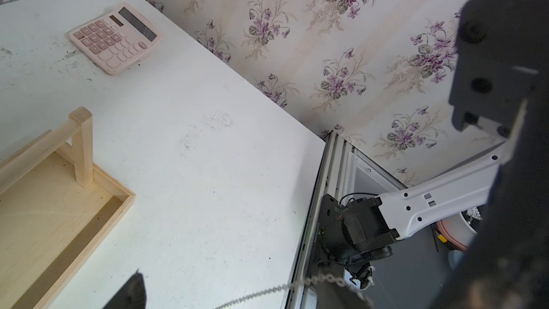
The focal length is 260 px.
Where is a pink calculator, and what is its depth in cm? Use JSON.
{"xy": [120, 36], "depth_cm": 53.7}
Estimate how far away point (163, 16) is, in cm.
67.3
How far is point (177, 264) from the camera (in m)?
0.38
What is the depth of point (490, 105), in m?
0.10
